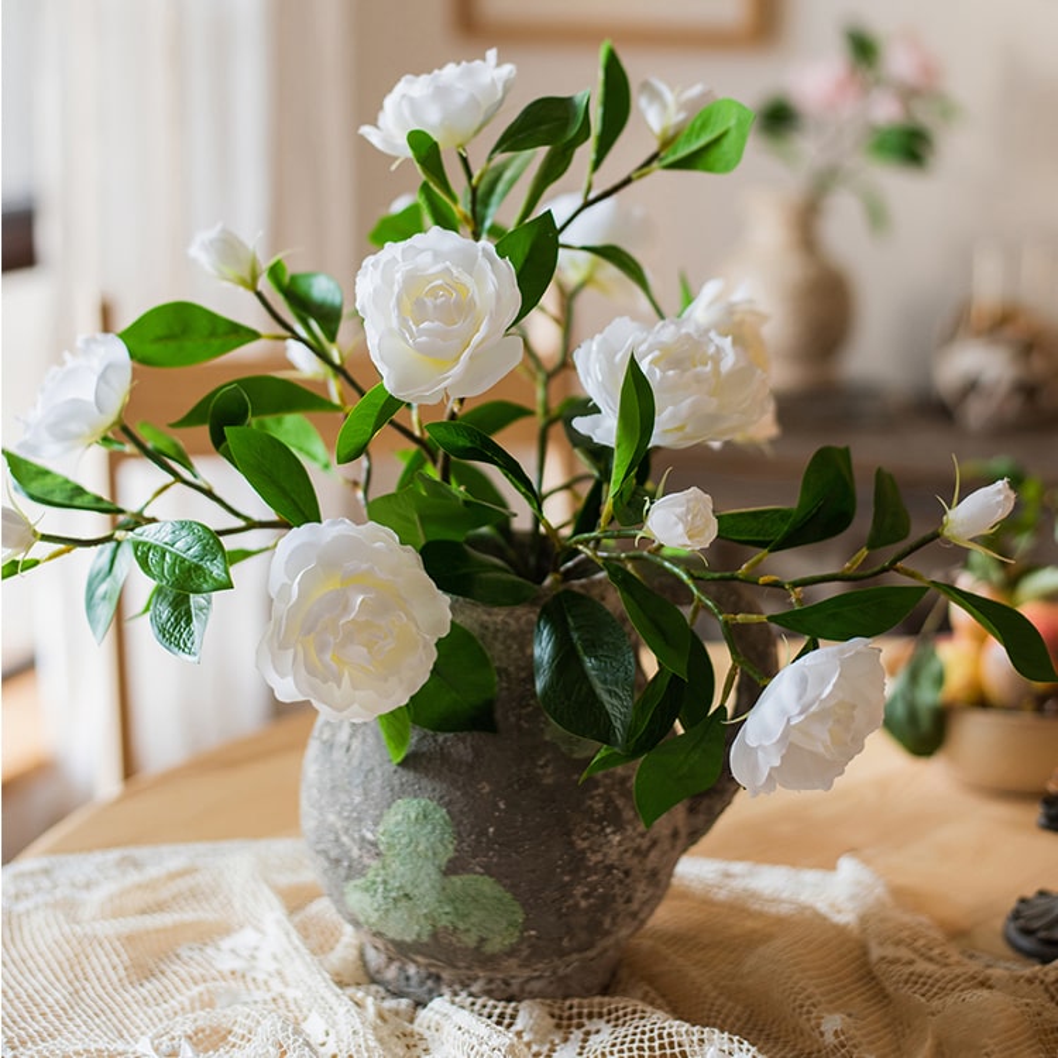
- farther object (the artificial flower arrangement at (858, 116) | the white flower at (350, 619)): the artificial flower arrangement
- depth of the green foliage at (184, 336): 95.2 centimetres
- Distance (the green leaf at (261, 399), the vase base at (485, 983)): 26.3 centimetres
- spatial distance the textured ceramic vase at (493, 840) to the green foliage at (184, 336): 24.0 centimetres
